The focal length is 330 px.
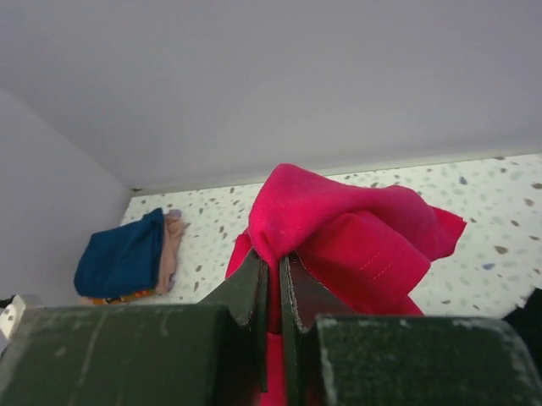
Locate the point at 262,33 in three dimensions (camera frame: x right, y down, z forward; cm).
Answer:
(-2.7, -29.7, 56.1)

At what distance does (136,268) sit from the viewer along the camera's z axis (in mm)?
777

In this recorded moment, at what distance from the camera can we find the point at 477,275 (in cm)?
57.3

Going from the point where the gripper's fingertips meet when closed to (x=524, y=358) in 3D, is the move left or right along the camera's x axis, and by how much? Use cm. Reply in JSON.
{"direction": "right", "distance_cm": 2.5}

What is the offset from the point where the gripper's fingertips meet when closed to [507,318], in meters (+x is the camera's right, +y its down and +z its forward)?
(0.351, 0.150, 0.351)

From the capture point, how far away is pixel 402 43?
53.8 cm

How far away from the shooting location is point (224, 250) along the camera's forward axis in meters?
0.810

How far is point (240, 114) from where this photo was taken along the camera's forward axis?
0.730 meters

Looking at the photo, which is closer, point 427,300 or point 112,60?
point 427,300

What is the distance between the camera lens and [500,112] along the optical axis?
0.618 meters

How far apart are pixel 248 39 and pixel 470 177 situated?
50.7 centimetres

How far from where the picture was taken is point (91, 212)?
0.973 meters

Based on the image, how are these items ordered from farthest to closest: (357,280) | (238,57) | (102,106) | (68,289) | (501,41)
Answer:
(68,289)
(102,106)
(238,57)
(501,41)
(357,280)

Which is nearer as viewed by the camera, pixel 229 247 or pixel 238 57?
pixel 238 57

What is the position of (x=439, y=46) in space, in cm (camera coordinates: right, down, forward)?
(26.1, -26.1, 53.3)

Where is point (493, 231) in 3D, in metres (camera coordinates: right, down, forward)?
(0.392, 0.042, 0.600)

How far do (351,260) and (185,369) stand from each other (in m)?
0.130

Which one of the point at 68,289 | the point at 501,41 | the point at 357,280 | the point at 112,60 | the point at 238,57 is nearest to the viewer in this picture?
the point at 357,280

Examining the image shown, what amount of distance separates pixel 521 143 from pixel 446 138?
0.141 meters

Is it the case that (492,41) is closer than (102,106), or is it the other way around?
(492,41)

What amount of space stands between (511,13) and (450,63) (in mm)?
98

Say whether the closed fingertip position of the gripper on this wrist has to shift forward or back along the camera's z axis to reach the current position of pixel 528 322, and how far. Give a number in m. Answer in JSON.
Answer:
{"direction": "forward", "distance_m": 0.327}

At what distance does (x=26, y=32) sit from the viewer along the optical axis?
632 millimetres

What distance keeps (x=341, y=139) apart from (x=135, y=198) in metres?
0.679

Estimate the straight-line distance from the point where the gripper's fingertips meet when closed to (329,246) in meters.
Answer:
0.025

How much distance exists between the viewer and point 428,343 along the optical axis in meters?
0.032

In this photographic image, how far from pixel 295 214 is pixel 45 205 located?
0.943 m
